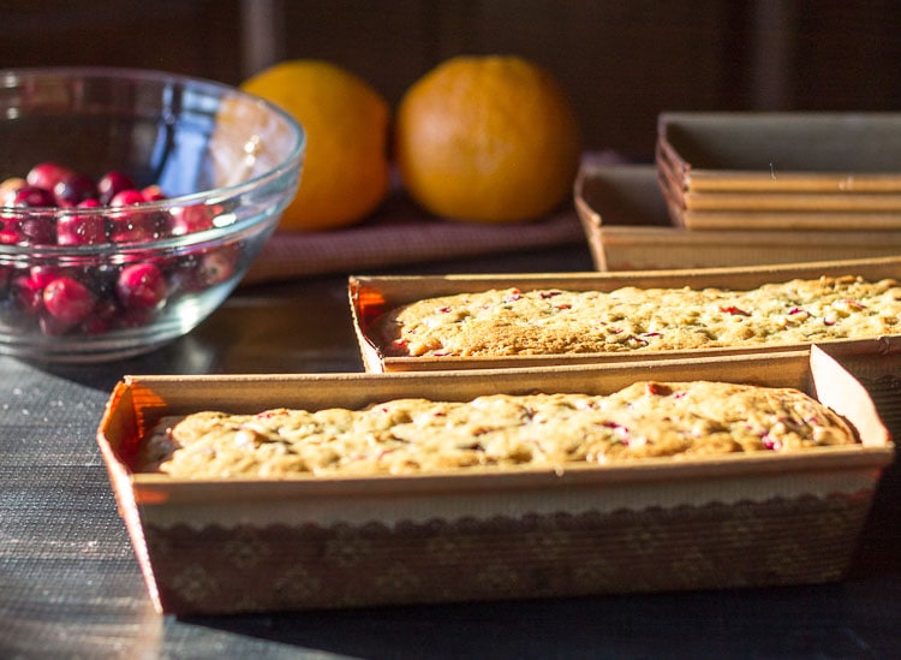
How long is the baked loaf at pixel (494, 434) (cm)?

20.2

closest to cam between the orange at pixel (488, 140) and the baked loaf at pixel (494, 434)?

baked loaf

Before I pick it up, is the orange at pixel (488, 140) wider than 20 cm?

No

